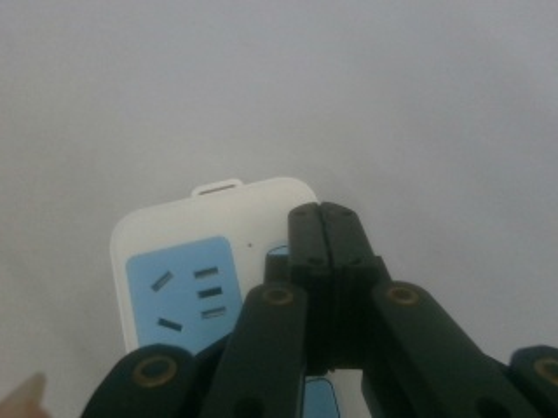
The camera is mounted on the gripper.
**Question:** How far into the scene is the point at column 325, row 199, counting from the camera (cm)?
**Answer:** I'd say 15.4cm.

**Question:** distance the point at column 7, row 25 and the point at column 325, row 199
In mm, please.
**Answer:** About 158mm, straight-line.

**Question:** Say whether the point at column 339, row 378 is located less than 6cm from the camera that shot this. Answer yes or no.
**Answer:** No.

